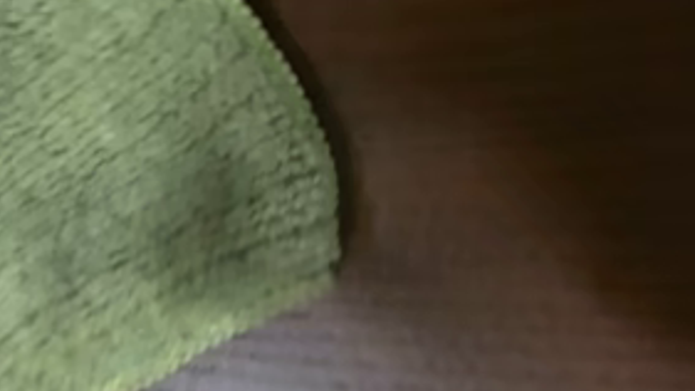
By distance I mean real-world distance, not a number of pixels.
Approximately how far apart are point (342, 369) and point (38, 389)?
0.189 feet

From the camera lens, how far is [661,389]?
0.131 metres

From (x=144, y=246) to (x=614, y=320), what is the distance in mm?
78

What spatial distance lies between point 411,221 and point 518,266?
0.057 feet

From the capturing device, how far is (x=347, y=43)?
0.138m

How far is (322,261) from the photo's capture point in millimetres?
140

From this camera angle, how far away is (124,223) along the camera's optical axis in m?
0.146

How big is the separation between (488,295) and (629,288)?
2.0 cm

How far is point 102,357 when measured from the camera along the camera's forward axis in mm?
143

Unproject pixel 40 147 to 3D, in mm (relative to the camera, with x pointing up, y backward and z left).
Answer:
(10, -148, 59)

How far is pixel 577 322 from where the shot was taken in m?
0.133

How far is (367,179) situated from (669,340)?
0.050m

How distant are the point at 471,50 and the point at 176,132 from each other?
5.2 centimetres

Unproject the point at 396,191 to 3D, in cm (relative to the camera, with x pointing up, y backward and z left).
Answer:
(0.1, -13.7, -0.7)

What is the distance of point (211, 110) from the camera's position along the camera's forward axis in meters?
0.143

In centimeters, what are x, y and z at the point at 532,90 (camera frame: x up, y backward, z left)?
(1.6, -13.2, -2.7)

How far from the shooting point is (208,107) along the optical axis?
143mm

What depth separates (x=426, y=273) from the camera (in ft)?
0.449
